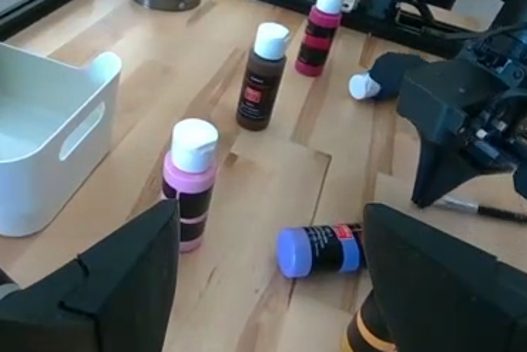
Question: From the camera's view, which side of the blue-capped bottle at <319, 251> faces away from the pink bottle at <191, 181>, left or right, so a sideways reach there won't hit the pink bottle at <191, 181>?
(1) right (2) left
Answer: 1

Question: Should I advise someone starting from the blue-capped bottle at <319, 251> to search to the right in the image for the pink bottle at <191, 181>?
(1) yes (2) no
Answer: 2

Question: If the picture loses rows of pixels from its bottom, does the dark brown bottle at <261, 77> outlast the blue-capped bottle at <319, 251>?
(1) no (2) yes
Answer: 2

